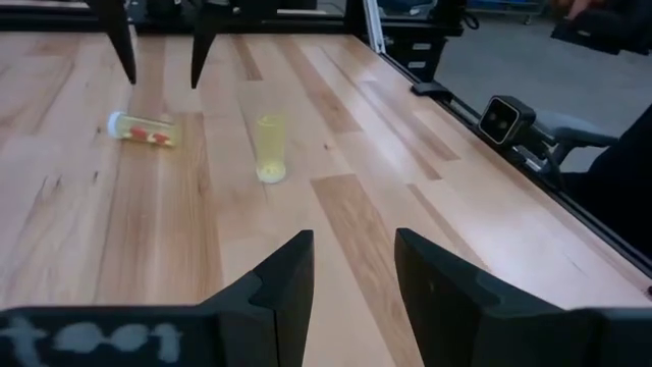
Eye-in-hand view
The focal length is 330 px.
Operator: Is the spot at pixel (125,31) less than 15 in out from the lens? Yes or no?
Robot: yes
Operator: Is the spot at pixel (64,33) less than 10 in out from the lens? Yes or no?
Robot: no
Operator: Is the spot at pixel (554,60) less than 200 in out from the lens? Yes or no?
Robot: yes
Operator: Is the spot at pixel (175,258) less than 4 in out from the lens? Yes or no?
Robot: no
